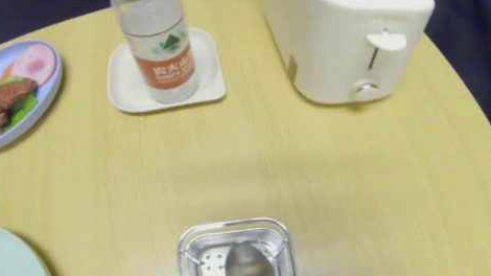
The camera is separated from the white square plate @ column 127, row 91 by thirty-nine centimetres.
